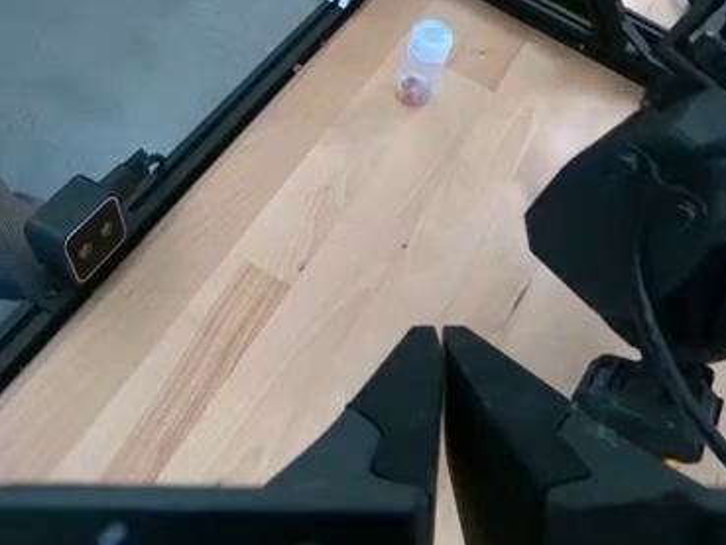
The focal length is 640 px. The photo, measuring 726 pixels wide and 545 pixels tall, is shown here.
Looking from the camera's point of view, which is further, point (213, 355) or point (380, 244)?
point (380, 244)

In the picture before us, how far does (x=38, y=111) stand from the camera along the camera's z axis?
1440 mm

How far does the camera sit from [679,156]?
0.208m

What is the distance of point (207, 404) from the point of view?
1.215 feet

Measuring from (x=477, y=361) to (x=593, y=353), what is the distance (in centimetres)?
37.5

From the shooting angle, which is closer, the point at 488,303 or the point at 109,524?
the point at 109,524

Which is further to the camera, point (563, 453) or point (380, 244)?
point (380, 244)

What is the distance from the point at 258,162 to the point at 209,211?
56 mm

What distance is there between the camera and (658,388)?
272mm

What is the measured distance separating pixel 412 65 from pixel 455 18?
12.7cm

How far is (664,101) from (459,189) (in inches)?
10.17

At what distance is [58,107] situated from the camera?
1453mm

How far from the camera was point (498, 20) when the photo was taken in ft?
1.958

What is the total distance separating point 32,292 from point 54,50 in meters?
1.395

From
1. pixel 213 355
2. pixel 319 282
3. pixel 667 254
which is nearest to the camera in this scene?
pixel 667 254

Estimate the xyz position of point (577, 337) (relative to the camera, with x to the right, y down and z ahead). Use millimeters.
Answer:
(150, 45, 442)

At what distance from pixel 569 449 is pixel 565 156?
1.626 ft

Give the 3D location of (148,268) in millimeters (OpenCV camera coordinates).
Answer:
(-135, -3, 405)

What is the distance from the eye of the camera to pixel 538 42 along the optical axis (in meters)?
0.593

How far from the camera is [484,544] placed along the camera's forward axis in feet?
0.274

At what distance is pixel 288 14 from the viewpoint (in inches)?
69.07

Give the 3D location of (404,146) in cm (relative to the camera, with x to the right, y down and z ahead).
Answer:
(3.3, -9.9, 49.7)

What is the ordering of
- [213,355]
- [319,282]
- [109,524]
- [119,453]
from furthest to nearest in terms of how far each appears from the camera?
[319,282], [213,355], [119,453], [109,524]
